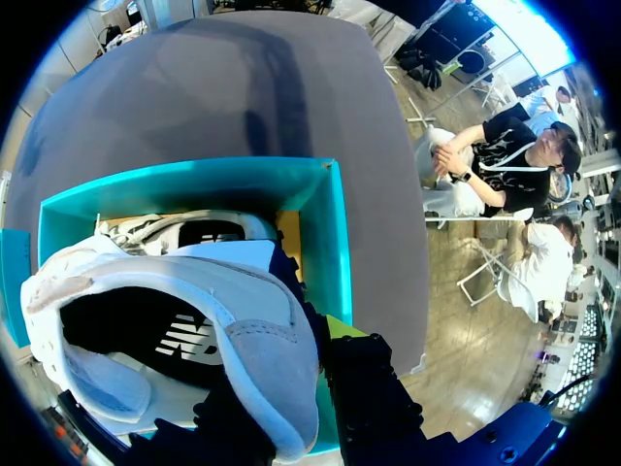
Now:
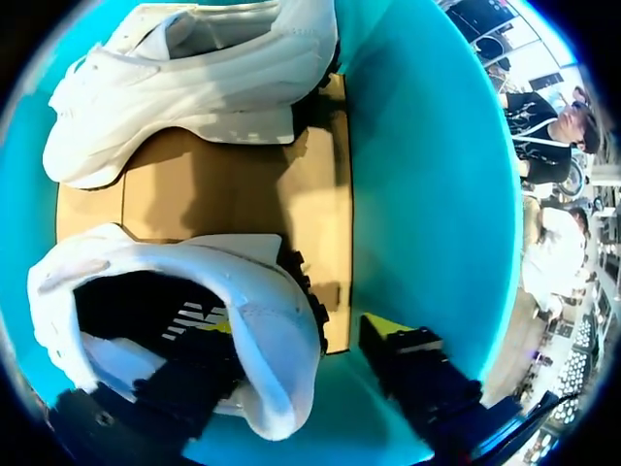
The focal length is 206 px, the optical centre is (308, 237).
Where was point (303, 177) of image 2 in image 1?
hidden
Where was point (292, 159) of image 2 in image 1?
hidden
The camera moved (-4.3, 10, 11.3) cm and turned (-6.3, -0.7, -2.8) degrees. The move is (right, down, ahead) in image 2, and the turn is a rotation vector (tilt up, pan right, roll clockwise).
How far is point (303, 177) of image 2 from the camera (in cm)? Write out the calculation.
Match in image 1: hidden, so can't triangulate
Depth by eye ≈ 16.0 cm
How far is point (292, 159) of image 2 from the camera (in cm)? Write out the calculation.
Match in image 1: hidden, so can't triangulate
Depth by eye ≈ 15.8 cm
